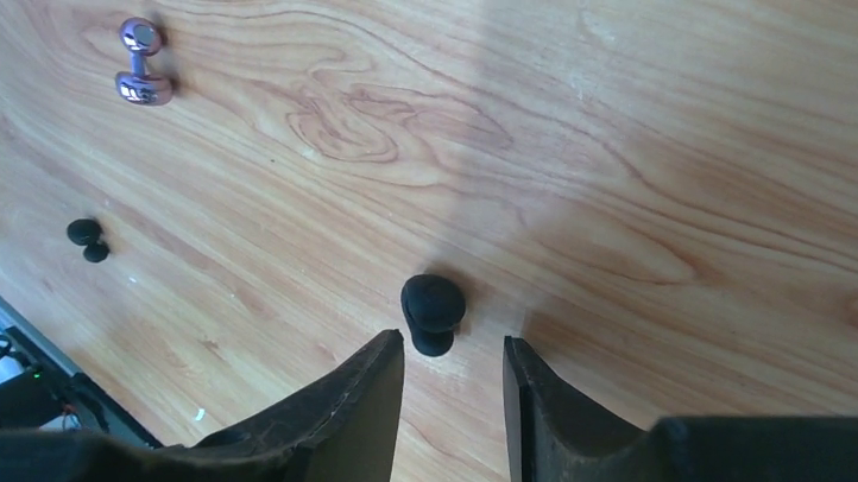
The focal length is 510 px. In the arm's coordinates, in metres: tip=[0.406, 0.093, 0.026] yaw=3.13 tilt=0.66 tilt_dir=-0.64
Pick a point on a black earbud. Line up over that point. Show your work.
Black earbud: at (433, 299)
Going straight down, the gripper lands at: (472, 324)
Gap right in the image ≈ -0.009 m
Gap up in the image ≈ 0.010 m
Image right, in the arm's axes = (cos(yaw), sin(yaw)) = (cos(3.13), sin(3.13)) = (-1.000, 0.012)
Image up, in the arm's axes = (-sin(yaw), cos(yaw)) = (-0.012, -1.000)
Move = gap right * image right + gap up * image up = -0.009 * (-1.000, 0.012) + 0.010 * (-0.012, -1.000) = (0.009, -0.010) m
New position = tip + move = (0.406, 0.093) + (0.009, -0.010) = (0.415, 0.083) m
Length of the move = sqrt(0.009^2 + (-0.010)^2) = 0.013 m
Lined up before the move (within 0.02 m)? 0.013 < 0.02, so yes
